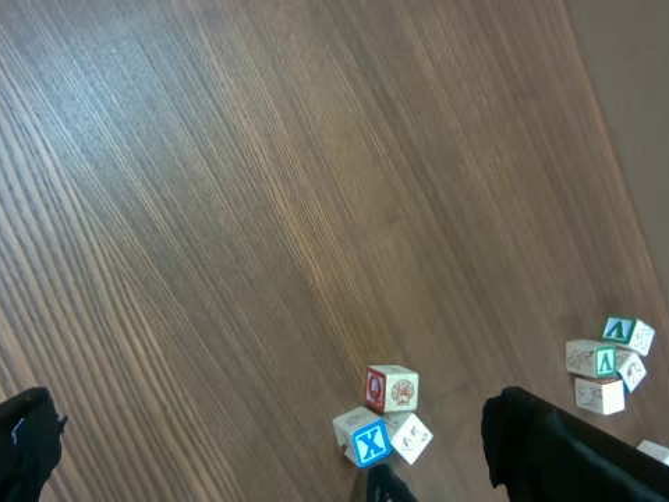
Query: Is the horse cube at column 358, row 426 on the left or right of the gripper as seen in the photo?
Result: Right
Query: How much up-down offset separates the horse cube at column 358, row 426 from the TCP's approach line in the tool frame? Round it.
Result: 8 inches down
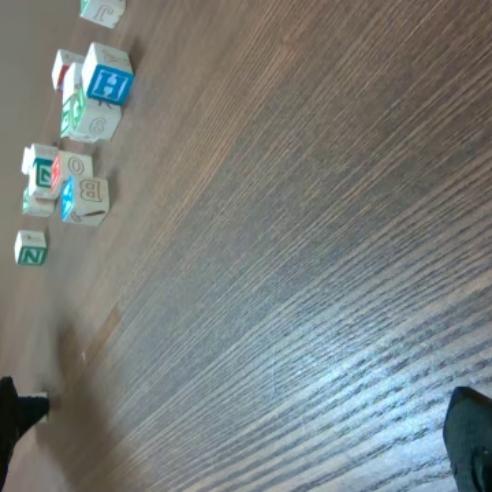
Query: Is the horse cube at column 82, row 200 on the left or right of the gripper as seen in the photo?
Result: Left
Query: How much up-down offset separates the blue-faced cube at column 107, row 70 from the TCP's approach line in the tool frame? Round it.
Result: 2 inches up
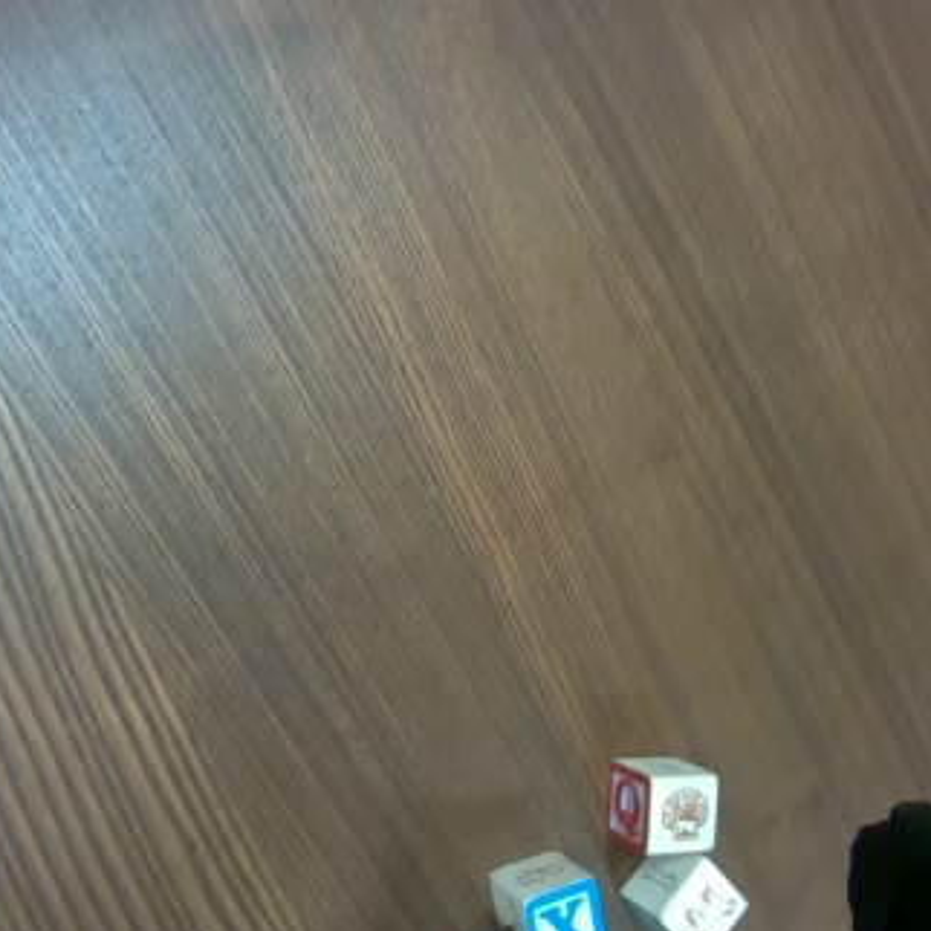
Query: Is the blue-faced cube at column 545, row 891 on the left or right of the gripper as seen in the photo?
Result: Right
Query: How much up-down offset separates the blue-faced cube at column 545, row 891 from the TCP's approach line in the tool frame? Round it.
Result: 8 inches down
